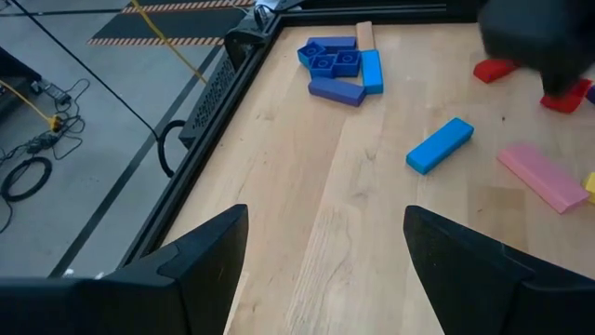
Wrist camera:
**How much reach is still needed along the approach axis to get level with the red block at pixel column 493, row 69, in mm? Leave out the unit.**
286

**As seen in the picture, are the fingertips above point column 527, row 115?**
no

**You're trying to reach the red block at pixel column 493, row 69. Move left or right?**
right

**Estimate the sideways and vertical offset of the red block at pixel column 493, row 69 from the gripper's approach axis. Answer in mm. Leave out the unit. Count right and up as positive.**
223, 47

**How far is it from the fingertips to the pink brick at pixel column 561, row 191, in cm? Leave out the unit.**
26.8

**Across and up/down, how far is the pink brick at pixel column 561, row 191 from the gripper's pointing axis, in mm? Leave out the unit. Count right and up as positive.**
219, -51

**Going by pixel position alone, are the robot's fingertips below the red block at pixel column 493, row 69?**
yes

